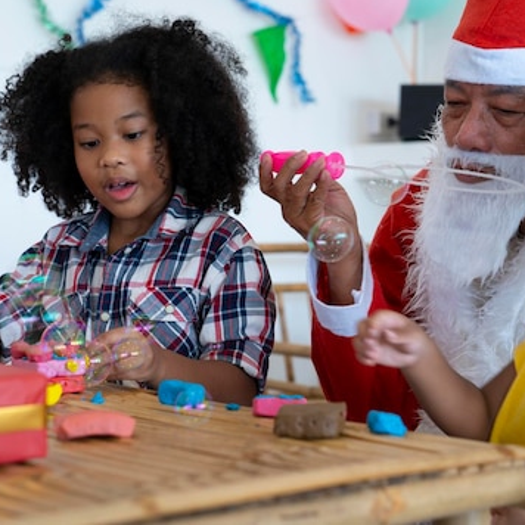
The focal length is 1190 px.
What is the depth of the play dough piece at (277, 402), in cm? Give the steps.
Edges: (253, 401), (306, 401)
Physical size ≈ 5.0 cm
Size in pixels = 306 - 253 = 53 px
Depth = focal length × physical size / size in pixels = 1190 × 5.0 / 53 = 112.3 cm
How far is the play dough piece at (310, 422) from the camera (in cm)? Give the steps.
Edges: (274, 420), (345, 420)
Physical size ≈ 5.9 cm
Size in pixels = 345 - 274 = 71 px
Depth = focal length × physical size / size in pixels = 1190 × 5.9 / 71 = 98.9 cm
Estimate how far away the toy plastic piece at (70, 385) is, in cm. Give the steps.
Edges: (51, 380), (85, 378)
Physical size ≈ 3.8 cm
Size in pixels = √((85 - 51)² + (380 - 378)²) = 34 px
Depth = focal length × physical size / size in pixels = 1190 × 3.8 / 34 = 133.0 cm
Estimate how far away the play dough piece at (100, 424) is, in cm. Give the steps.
Edges: (56, 425), (136, 422)
Physical size ≈ 6.6 cm
Size in pixels = √((136 - 56)² + (425 - 422)²) = 80 px
Depth = focal length × physical size / size in pixels = 1190 × 6.6 / 80 = 98.2 cm
